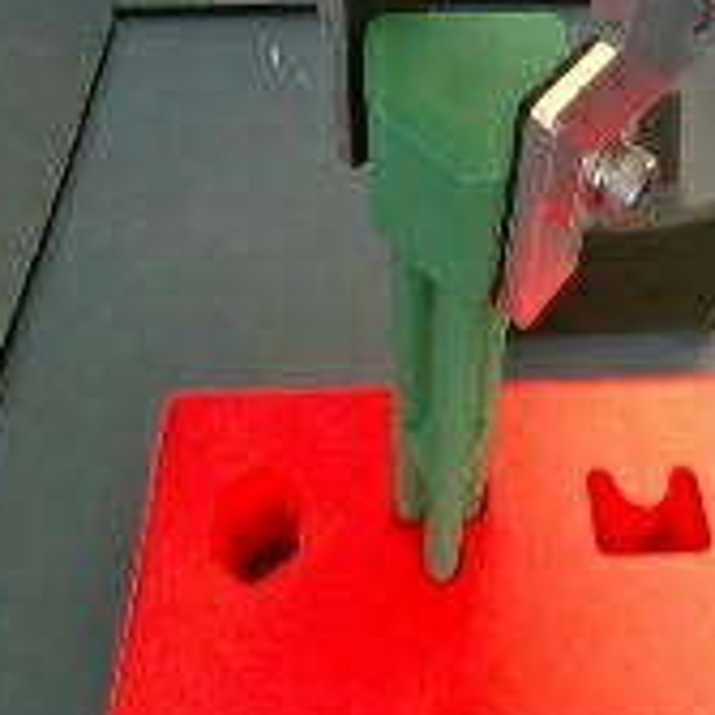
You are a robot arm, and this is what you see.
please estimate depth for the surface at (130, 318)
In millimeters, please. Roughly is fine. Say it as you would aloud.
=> Three hundred sixty millimetres
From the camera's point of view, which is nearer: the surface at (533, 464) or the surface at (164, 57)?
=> The surface at (533, 464)
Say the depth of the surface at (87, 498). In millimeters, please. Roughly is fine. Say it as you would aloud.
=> Three hundred twelve millimetres
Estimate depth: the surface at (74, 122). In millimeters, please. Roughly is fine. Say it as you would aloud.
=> Four hundred thirty-two millimetres
